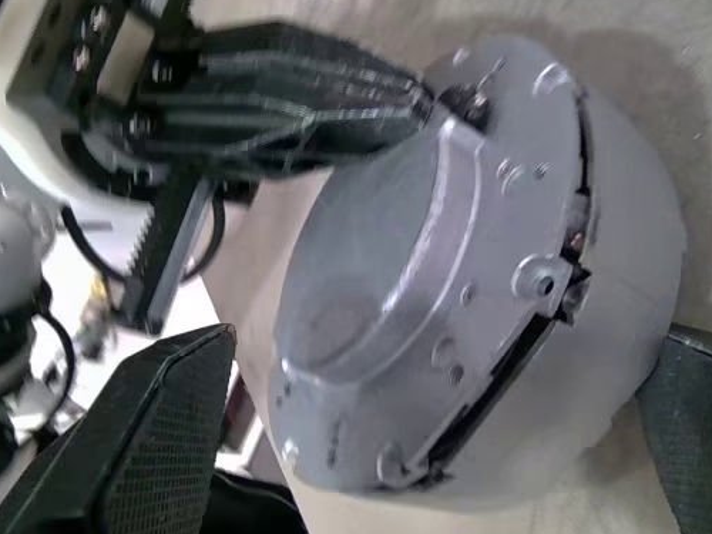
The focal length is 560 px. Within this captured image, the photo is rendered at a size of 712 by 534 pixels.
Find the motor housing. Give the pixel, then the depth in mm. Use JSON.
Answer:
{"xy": [413, 272], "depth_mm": 87}

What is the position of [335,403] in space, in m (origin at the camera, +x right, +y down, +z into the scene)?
(-0.003, 0.023, 0.096)

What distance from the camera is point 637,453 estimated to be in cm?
9.6

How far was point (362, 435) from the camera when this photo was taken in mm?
90

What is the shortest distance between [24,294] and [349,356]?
0.708 ft

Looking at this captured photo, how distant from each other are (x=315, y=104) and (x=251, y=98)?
1.5 centimetres

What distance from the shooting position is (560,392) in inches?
3.25

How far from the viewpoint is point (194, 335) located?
8.8 centimetres

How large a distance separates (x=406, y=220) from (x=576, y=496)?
62mm

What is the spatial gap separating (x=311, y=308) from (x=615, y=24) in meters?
0.091

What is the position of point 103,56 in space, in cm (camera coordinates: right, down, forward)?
(-5.4, -4.5, 12.5)

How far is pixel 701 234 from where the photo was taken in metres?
0.096

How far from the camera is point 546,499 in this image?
111 mm

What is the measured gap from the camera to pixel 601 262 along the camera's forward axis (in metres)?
0.080

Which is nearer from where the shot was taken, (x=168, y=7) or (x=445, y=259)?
(x=445, y=259)

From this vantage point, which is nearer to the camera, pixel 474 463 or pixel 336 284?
pixel 474 463

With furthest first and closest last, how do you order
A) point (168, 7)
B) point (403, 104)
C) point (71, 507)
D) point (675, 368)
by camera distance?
point (168, 7) → point (403, 104) → point (675, 368) → point (71, 507)

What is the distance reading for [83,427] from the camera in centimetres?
6.6
